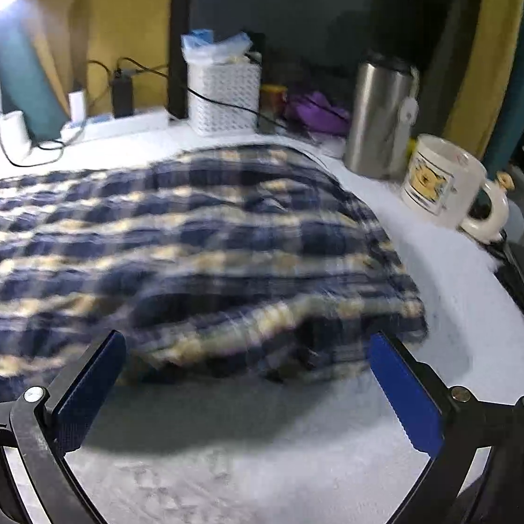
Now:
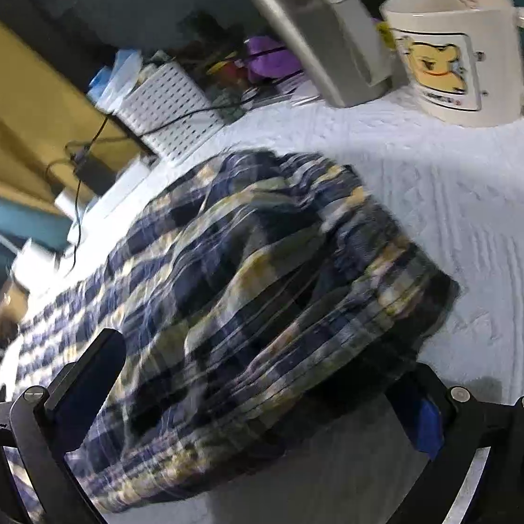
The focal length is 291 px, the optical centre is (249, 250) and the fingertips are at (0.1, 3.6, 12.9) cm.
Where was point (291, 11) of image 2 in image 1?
[373, 105]
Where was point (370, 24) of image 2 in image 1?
[407, 140]
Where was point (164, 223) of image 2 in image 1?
[231, 176]
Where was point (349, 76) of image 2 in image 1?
[369, 158]
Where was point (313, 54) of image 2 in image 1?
[362, 134]
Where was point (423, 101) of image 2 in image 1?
[406, 195]
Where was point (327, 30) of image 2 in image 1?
[382, 128]
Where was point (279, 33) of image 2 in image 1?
[352, 108]
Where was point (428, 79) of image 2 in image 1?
[419, 186]
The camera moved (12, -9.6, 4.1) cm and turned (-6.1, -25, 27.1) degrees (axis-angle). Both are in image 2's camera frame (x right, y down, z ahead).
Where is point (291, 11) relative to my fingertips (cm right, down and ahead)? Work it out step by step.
Match in image 1: (373, 105)
Lens distortion: significant, but it mostly cancels in the depth
Without the rotation = (373, 105) rotated by (6.1, 25, -27.1) degrees = (448, -81)
Shift in x = 448 - 291 = 157 px
Pixels from centre = 448 - 249 = 199 px
Depth = (focal length · move right - pixels from centre · move ahead) / shift = (291 · 12 - 199 · 4.1) / 157 = (3492 - 815.9) / 157 = 2676.1 / 157 = 17.0 cm
Right of the camera ≈ 3.3 cm
Down from the camera ≈ -18.9 cm
From the fingertips = (right, down, depth) - fingertips = (3.3, -18.9, 17.0) - (0.1, 3.6, 12.9) = (3.2, -22.5, 4.1) cm
If I closed now, would that point be between the fingertips? no
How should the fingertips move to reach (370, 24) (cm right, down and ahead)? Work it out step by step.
Match in image 1: (407, 140)
Lens distortion: significant, but it mostly cancels in the depth
Without the rotation = (407, 140) rotated by (6.1, 25, -27.1) degrees = (528, -81)
Shift in x = 528 - 370 = 158 px
Pixels from centre = 528 - 249 = 279 px
Depth = (focal length · move right - pixels from centre · move ahead) / shift = (291 · 12 - 279 · 4.1) / 158 = (3492 - 1143.9) / 158 = 2348.1 / 158 = 14.9 cm
Right of the camera ≈ 8.8 cm
Down from the camera ≈ -16.4 cm
From the fingertips = (right, down, depth) - fingertips = (8.8, -16.4, 14.9) - (0.1, 3.6, 12.9) = (8.7, -20.0, 2.0) cm
If I closed now, would that point be between the fingertips? no
